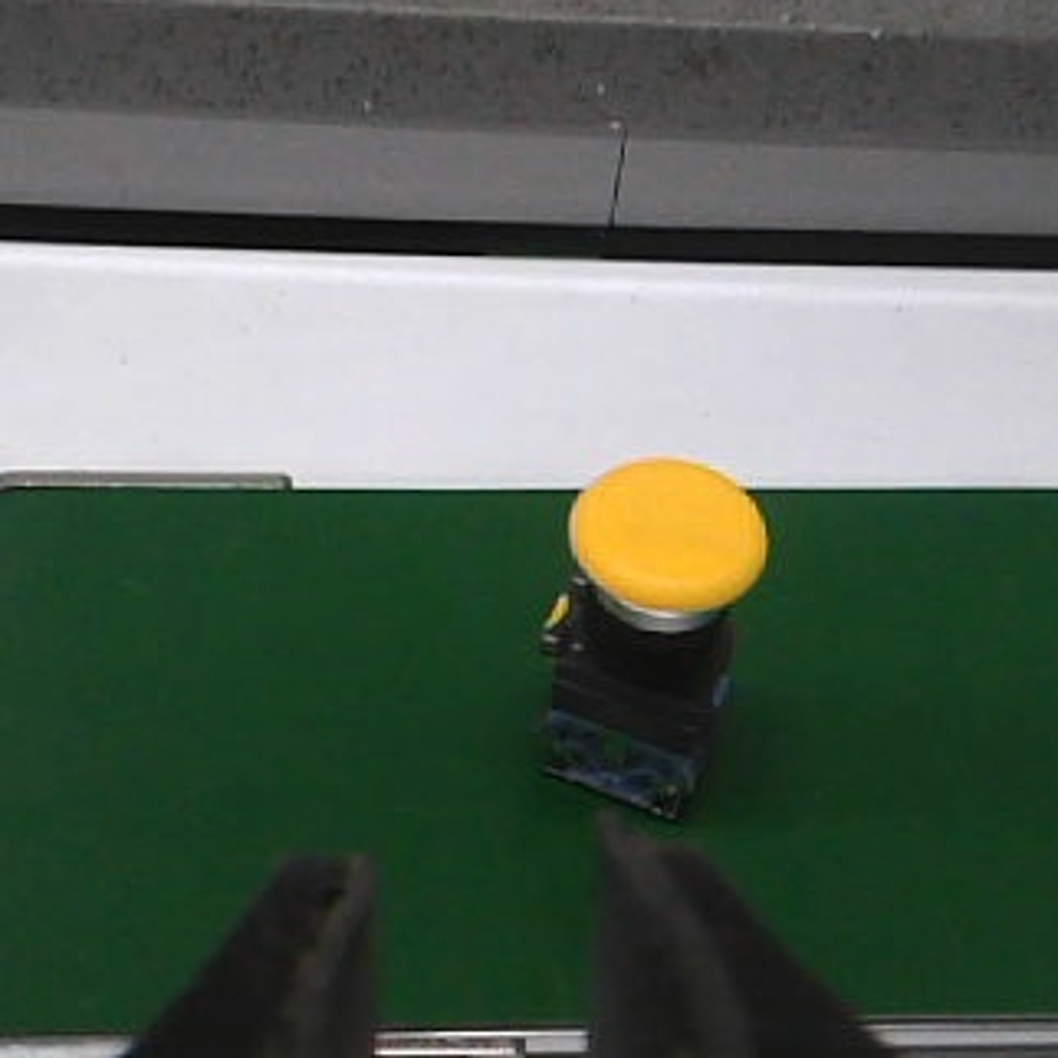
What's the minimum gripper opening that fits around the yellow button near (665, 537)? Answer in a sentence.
The true width of the yellow button near (665, 537) is 38 millimeters.
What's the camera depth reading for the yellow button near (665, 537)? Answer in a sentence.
Measured from the camera, the yellow button near (665, 537) is 311 millimeters away.
